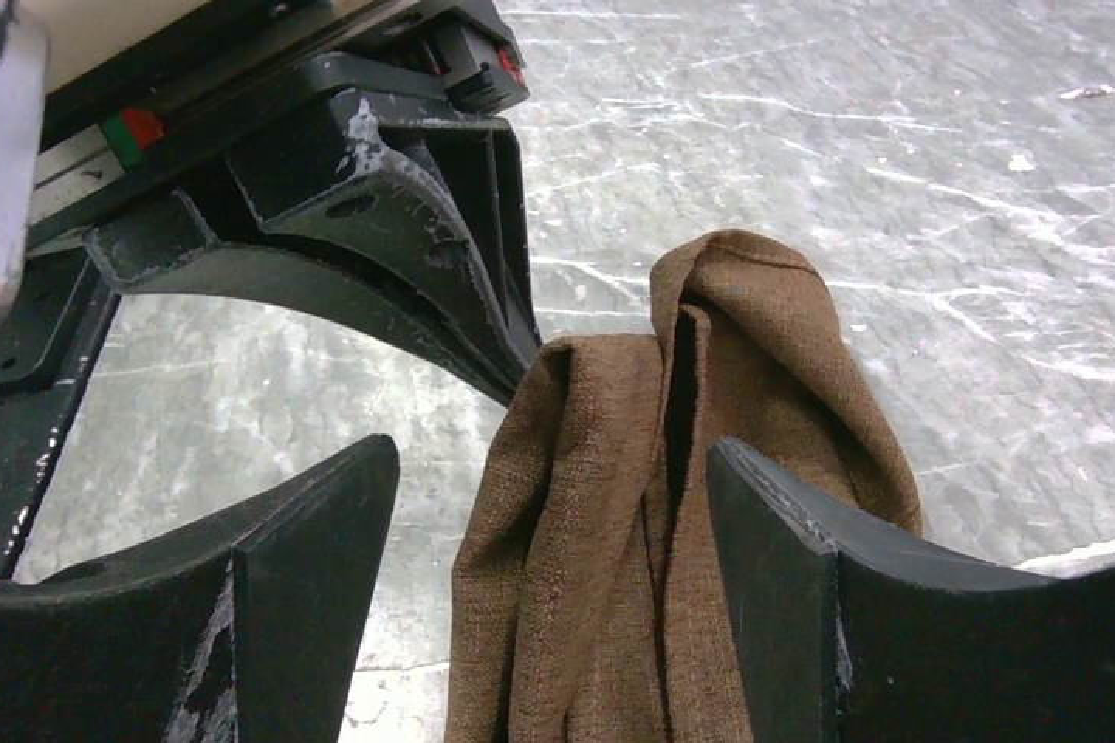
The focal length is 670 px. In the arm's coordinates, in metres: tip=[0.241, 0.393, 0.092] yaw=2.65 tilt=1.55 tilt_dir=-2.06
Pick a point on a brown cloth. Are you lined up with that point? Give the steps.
Brown cloth: at (595, 658)
Where the gripper would land, going straight down: (557, 475)
Gap right in the image ≈ 0.004 m
Gap up in the image ≈ -0.026 m
Image right, in the arm's axes = (cos(yaw), sin(yaw)) = (cos(2.65), sin(2.65)) = (-0.882, 0.472)
Image up, in the arm's axes = (-sin(yaw), cos(yaw)) = (-0.472, -0.882)
Move = gap right × image right + gap up × image up = 0.004 × (-0.882, 0.472) + (-0.026) × (-0.472, -0.882) = (0.009, 0.025) m
Goal = tip + move = (0.241, 0.393) + (0.009, 0.025) = (0.250, 0.418) m
Distance to move = √(0.009² + 0.025²) = 0.027 m
Lined up (within 0.02 m)? 0.027 ≥ 0.02, so no
